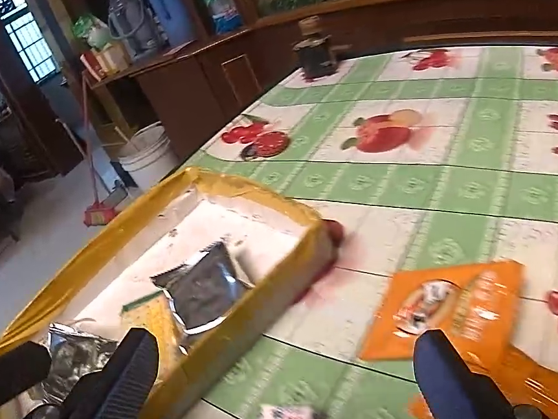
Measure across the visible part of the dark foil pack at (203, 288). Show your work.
True span ~ 5.6 cm
Edges: (171, 308), (237, 268)
Apparent span = sqrt((237 - 171)**2 + (308 - 268)**2) = 77 px
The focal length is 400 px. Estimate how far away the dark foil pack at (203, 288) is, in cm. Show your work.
Distance from the camera = focal length * true span / apparent span = 400 * 5.6 / 77 = 29.1 cm
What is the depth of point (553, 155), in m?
0.281
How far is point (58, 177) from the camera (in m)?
3.405
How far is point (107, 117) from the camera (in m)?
2.114
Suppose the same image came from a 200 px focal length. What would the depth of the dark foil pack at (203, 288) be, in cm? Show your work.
Distance from the camera = focal length * true span / apparent span = 200 * 5.6 / 77 = 14.5 cm
